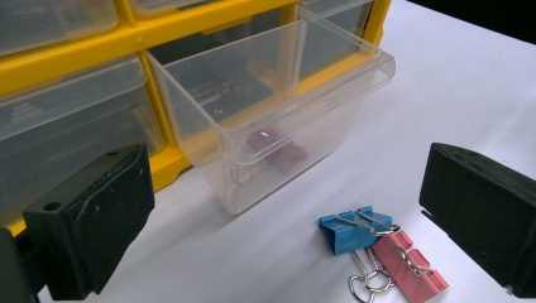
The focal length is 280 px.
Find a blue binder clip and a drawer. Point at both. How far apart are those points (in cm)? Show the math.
Blue binder clip: pixel (352, 230), depth ≈ 17.8 cm
Drawer: pixel (261, 95), depth ≈ 22.2 cm
Offset in the image plane ≈ 11.4 cm
Depth offset = 22.2 - 17.8 = 4.4 cm
Total distance = sqrt(offset in the image plane^2 + depth offset^2) = sqrt(11.4^2 + 4.4^2) = 12.2 cm
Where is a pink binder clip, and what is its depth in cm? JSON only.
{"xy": [419, 280], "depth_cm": 16.1}
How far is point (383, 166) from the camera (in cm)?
24.2
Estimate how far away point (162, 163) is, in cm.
20.4
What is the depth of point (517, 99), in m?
0.317
